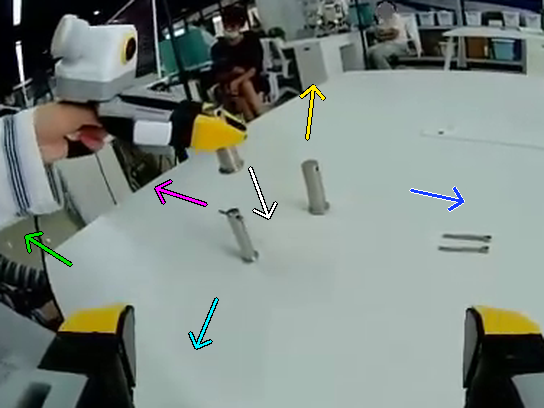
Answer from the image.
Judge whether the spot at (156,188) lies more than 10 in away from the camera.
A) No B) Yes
B

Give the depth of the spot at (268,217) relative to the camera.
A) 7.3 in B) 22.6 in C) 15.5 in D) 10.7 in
C

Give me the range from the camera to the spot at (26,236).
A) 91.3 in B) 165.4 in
A

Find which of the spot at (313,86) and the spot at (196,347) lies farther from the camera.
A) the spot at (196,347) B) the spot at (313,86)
B

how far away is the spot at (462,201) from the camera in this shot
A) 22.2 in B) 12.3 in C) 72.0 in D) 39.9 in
B

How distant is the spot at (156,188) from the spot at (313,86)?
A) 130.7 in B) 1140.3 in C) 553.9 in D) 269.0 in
A

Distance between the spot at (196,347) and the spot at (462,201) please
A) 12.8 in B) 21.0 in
A

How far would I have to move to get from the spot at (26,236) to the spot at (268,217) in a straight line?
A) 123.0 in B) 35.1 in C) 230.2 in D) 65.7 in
A

